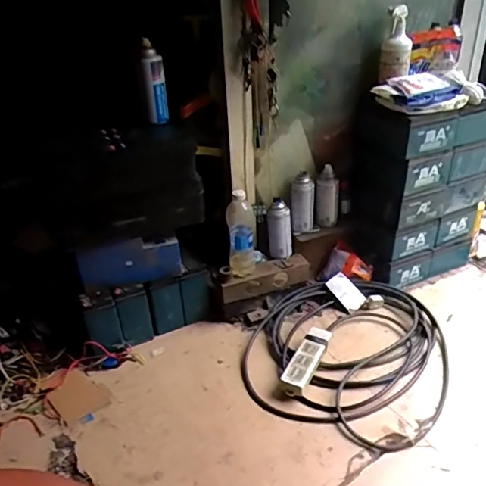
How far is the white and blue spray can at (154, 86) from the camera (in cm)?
111.0
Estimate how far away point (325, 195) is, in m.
1.28
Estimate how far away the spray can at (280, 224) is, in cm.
127.4
